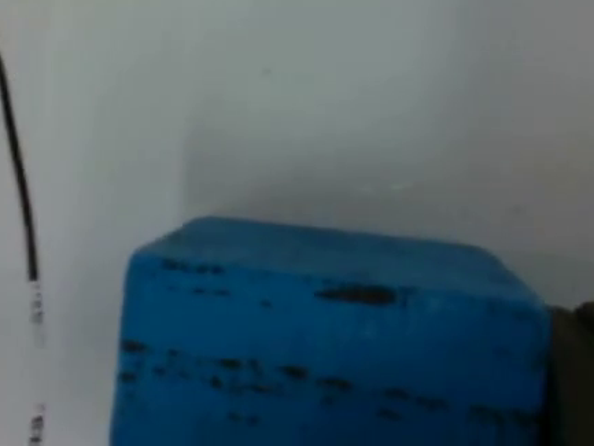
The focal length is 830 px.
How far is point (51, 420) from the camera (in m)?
0.16
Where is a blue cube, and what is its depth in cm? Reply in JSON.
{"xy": [331, 343], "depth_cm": 10.2}
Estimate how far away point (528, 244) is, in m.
0.15
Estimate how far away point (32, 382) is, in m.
0.16
